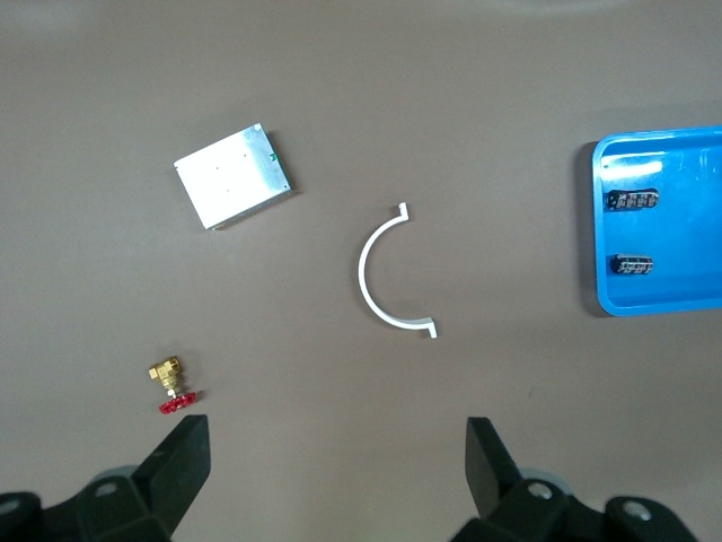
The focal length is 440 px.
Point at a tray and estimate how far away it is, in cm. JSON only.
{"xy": [678, 163], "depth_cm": 65.5}
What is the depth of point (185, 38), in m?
0.617
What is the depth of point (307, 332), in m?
0.652
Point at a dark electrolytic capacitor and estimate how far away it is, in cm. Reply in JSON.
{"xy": [625, 264], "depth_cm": 63.9}
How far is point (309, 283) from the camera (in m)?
0.648
